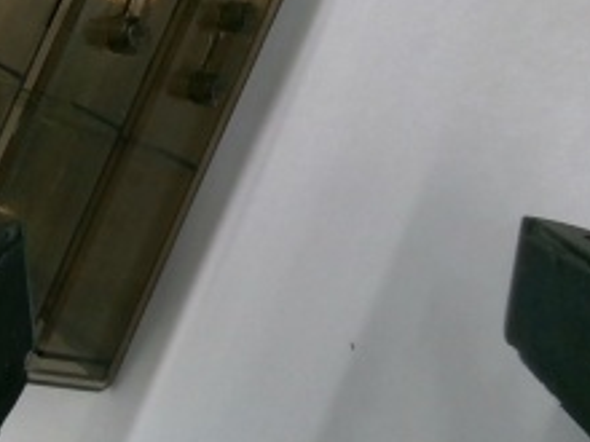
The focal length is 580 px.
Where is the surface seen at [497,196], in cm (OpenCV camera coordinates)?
(4.7, -0.6, 14.4)

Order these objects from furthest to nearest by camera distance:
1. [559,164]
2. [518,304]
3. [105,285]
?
[105,285] → [559,164] → [518,304]

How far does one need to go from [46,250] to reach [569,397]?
0.433 feet

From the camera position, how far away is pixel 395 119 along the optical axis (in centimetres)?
16.5

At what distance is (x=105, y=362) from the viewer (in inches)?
7.42

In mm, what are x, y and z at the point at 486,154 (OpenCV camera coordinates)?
(45, -16, 149)

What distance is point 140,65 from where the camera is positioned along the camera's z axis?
0.166 metres

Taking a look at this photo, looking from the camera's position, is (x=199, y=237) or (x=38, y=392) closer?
(x=199, y=237)

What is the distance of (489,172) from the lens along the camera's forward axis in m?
0.147

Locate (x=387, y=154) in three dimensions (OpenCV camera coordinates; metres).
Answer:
(0.024, -0.018, 0.163)

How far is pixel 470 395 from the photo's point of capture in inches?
5.32

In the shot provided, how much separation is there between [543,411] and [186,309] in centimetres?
10.4

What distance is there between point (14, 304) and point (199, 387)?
0.328 feet

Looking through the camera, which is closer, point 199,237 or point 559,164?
point 559,164

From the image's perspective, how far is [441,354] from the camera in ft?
0.462

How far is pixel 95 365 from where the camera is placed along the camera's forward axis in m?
0.185

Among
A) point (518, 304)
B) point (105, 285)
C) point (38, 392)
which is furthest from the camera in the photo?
point (38, 392)

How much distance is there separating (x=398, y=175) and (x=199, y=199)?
70 millimetres

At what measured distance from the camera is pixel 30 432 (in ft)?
0.687

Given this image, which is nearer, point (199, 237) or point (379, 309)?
point (379, 309)

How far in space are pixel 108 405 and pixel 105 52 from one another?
4.58 inches

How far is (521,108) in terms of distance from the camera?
14.8 centimetres

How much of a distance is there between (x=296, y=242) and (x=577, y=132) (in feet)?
0.244
